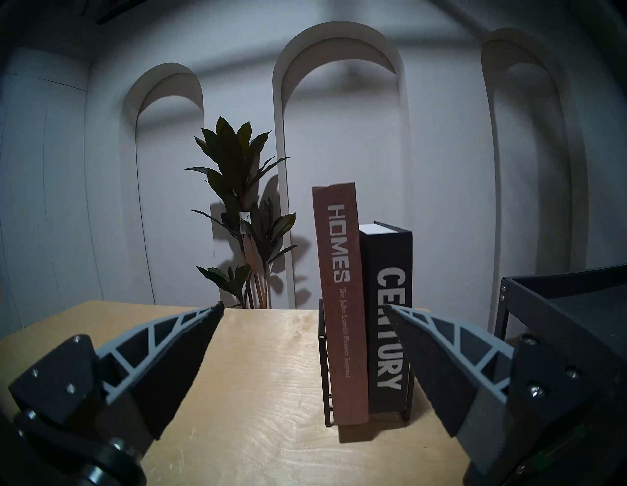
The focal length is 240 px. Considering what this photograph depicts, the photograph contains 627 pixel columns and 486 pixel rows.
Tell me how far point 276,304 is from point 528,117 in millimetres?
2178

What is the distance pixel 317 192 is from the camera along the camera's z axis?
217 mm

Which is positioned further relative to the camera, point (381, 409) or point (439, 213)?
point (439, 213)

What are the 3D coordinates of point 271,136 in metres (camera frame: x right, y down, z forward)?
(-0.224, -0.644, 1.431)

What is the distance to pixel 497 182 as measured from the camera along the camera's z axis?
1418 millimetres

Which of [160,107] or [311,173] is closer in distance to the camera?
[311,173]

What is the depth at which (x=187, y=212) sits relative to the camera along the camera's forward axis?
1803 mm

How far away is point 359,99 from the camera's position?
1.491 metres

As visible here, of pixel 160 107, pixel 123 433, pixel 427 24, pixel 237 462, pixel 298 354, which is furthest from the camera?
pixel 160 107

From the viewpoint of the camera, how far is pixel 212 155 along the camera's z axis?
1201 mm

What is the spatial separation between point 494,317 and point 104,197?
3138mm

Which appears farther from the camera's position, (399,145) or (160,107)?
(160,107)

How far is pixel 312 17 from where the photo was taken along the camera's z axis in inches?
50.60

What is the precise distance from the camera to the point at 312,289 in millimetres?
1740

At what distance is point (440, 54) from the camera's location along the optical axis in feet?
3.938

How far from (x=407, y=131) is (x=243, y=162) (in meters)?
0.988

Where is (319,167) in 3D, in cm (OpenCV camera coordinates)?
(8.2, -49.9, 160.1)

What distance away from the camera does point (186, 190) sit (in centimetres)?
177.9

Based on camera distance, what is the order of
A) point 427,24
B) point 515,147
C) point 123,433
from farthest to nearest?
point 515,147, point 427,24, point 123,433

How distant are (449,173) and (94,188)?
8.628 ft

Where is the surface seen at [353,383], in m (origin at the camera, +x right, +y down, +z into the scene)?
(0.050, 0.154, 0.245)

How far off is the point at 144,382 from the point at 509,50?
7.811 ft

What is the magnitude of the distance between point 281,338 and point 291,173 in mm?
1320
